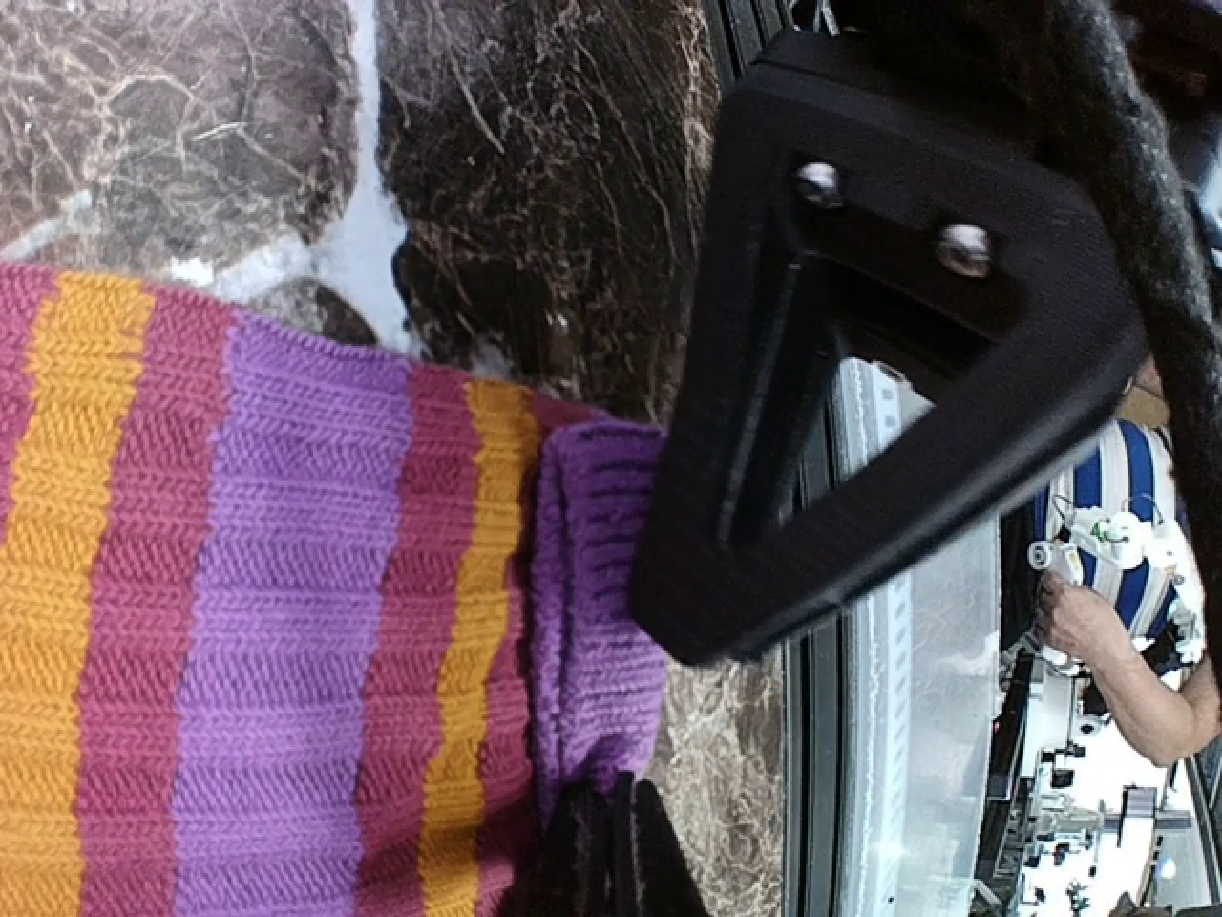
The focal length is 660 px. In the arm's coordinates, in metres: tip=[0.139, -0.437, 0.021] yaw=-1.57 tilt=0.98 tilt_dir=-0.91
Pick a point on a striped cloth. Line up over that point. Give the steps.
Striped cloth: at (264, 707)
Going straight down, the gripper lands at: (593, 803)
Error right in the picture ≈ -0.052 m
Error up in the picture ≈ 0.025 m
Picture right, in the arm's axes = (cos(yaw), sin(yaw)) = (cos(-1.57), sin(-1.57)) = (0.001, -1.000)
Picture up, in the arm's axes = (-sin(yaw), cos(yaw)) = (1.000, 0.001)
Move = error right × picture right + error up × picture up = -0.052 × (0.001, -1.000) + 0.025 × (1.000, 0.001) = (0.025, 0.052) m
Goal = tip + move = (0.139, -0.437) + (0.025, 0.052) = (0.164, -0.385) m
Length of the move = √(0.025² + 0.052²) = 0.058 m
Lined up before the move (within 0.02 m)? 0.058 ≥ 0.02, so no
